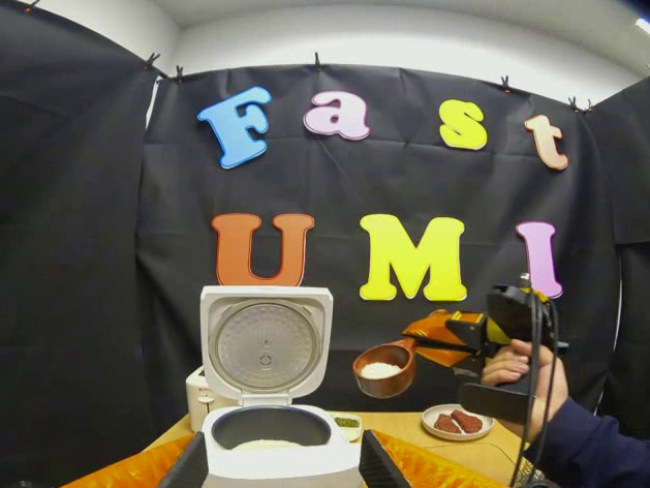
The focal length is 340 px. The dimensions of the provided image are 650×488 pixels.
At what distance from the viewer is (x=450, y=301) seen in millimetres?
914

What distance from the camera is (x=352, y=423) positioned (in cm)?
66.4

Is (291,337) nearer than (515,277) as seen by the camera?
Yes

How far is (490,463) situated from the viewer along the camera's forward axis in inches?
17.86

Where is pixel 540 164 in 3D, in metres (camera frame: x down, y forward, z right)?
(-0.346, 0.951, 0.758)

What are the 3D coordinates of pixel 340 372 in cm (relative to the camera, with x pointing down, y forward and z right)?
(41.0, 86.7, 4.9)

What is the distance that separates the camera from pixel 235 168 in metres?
0.99

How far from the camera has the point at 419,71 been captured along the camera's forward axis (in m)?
1.03

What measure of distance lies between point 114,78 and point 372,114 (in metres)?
0.87

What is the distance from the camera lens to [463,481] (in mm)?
79

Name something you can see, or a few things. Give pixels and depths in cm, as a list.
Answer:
- open white rice cooker (280,475): 27.2 cm

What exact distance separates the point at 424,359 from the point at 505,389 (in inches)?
27.71

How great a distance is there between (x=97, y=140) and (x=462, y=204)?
1114 millimetres

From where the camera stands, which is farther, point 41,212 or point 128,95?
point 128,95

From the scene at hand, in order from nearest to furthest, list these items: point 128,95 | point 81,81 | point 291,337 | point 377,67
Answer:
point 291,337, point 81,81, point 128,95, point 377,67

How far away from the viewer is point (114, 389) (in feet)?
2.33

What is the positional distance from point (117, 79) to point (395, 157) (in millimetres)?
955

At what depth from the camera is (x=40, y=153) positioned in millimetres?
572
